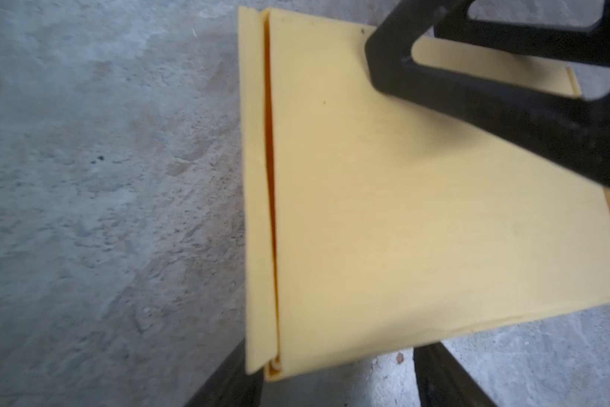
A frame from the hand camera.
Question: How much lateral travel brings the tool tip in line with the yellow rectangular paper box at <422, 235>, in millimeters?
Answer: That's 29 mm to the right.

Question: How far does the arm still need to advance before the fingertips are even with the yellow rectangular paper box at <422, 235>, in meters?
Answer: 0.009 m or so.

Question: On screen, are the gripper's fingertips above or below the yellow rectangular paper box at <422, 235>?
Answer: The gripper's fingertips appear below the yellow rectangular paper box at <422, 235> in the picture.

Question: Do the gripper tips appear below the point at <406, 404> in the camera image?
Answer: No.

